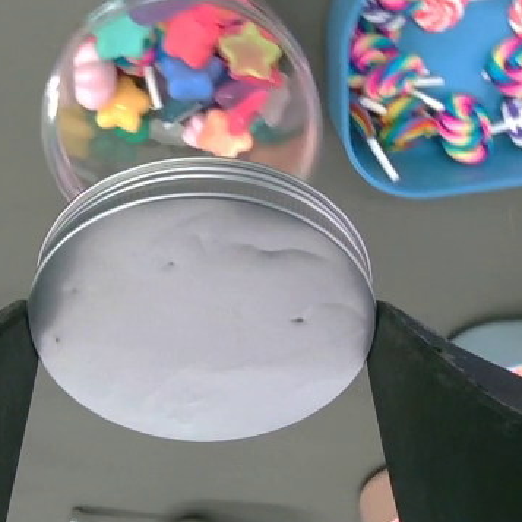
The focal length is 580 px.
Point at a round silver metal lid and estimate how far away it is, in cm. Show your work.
Position in the image: (201, 306)
Opposite edges: (29, 300), (373, 300)
Span in the image = 373 - 29 = 344 px
Real span ≈ 7.9 cm
Distance = focal length · real span / span in the image = 580 · 7.9 / 344 = 13.3 cm
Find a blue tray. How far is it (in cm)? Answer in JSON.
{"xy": [455, 53], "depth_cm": 25.1}
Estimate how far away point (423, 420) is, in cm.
10.7
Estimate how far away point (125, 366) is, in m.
0.140
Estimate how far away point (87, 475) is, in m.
0.407
